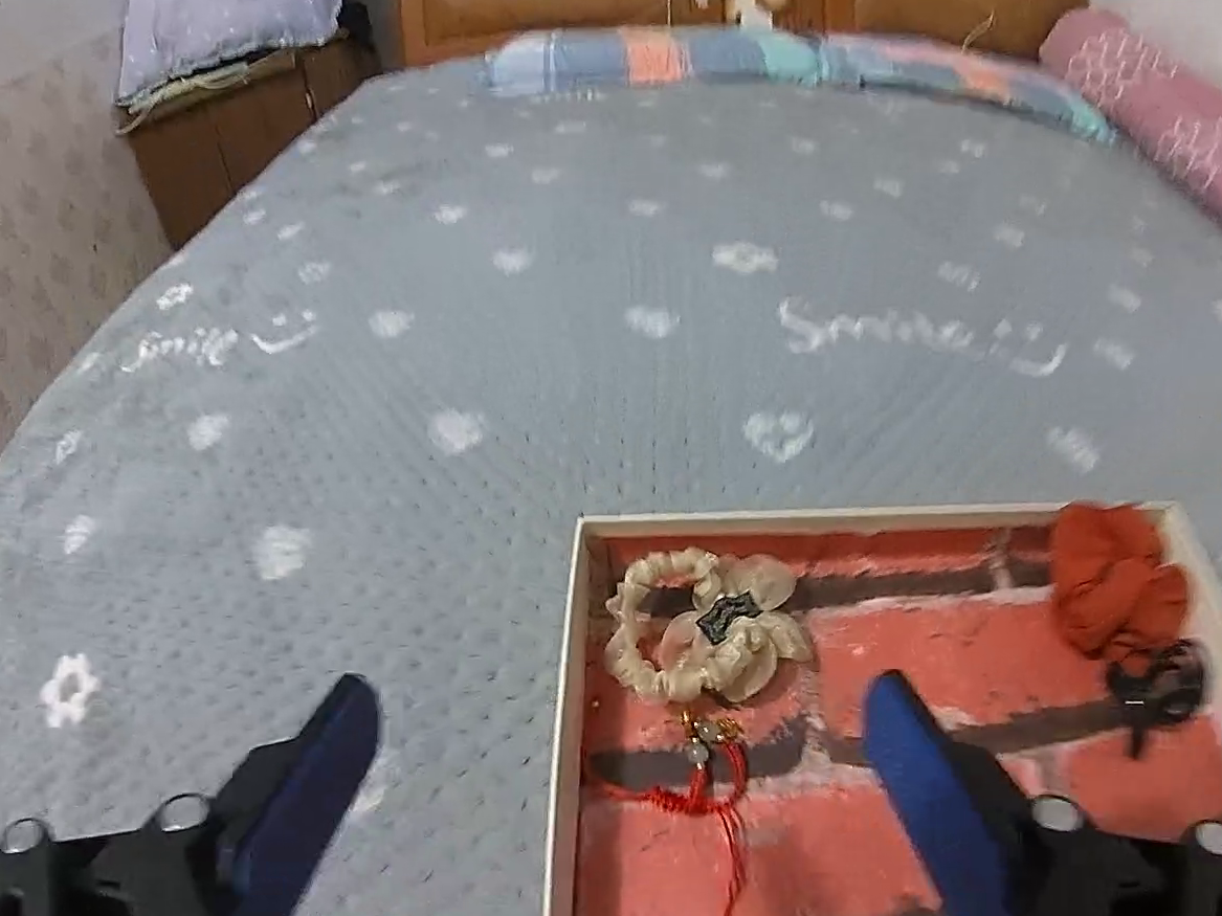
**To separate the beige scrunchie seen at (731, 669) from the orange scrunchie seen at (1120, 602) by inserting the gripper between them, on which side of the orange scrunchie seen at (1120, 602) does it enter in the image, left or right?
A: left
B: right**
A

**To push the beige scrunchie seen at (731, 669) toward the orange scrunchie seen at (1120, 602), should I put my hand on the right or left side of the beige scrunchie seen at (731, 669), as seen from the camera?
A: left
B: right**
A

